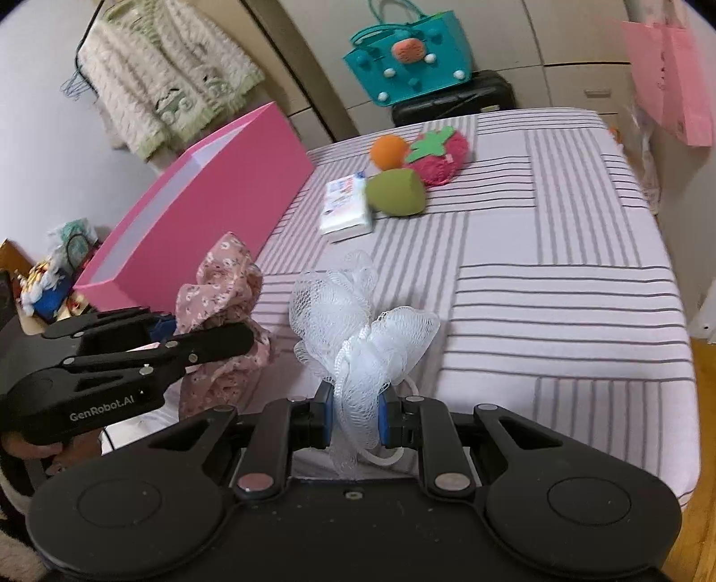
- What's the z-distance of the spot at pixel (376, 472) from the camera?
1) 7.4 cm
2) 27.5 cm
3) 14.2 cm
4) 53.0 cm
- 3)
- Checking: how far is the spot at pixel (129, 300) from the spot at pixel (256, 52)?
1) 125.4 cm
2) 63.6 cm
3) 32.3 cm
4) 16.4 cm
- 1)
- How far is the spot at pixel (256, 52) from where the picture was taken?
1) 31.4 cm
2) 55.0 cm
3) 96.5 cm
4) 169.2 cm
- 3)
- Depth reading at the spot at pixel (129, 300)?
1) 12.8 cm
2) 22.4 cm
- 2)
